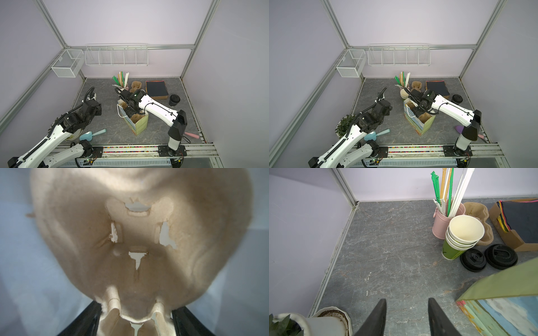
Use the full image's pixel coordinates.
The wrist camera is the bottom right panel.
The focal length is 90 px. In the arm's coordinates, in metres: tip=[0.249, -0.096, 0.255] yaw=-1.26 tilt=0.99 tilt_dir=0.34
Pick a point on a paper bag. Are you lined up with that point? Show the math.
Paper bag: at (501, 299)
Spot straight below the gripper: (407, 308)
Error right in the image ≈ 0.148 m
Error up in the image ≈ 0.008 m
Image right, in the arm's axes = (cos(yaw), sin(yaw)) = (cos(-1.26), sin(-1.26)) = (0.306, -0.952)
Image up, in the arm's axes = (-sin(yaw), cos(yaw)) = (0.952, 0.306)
Move = error right · image right + error up · image up = 0.148 · (0.306, -0.952) + 0.008 · (0.952, 0.306) = (0.053, -0.138) m
New position = tip + move = (0.249, -0.096) + (0.053, -0.138) = (0.302, -0.234) m
Length of the move = √(0.053² + (-0.138)²) = 0.148 m
Lined up (within 0.02 m)? 0.148 ≥ 0.02, so no
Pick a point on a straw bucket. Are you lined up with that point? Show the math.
Straw bucket: at (442, 226)
Spot straight below the gripper: (407, 308)
Error right in the image ≈ 0.138 m
Error up in the image ≈ 0.254 m
Image right, in the arm's axes = (cos(yaw), sin(yaw)) = (cos(-1.26), sin(-1.26)) = (0.306, -0.952)
Image up, in the arm's axes = (-sin(yaw), cos(yaw)) = (0.952, 0.306)
Move = error right · image right + error up · image up = 0.138 · (0.306, -0.952) + 0.254 · (0.952, 0.306) = (0.284, -0.054) m
New position = tip + move = (0.249, -0.096) + (0.284, -0.054) = (0.533, -0.150) m
Length of the move = √(0.284² + (-0.054)²) = 0.289 m
Lined up (within 0.02 m)? 0.289 ≥ 0.02, so no
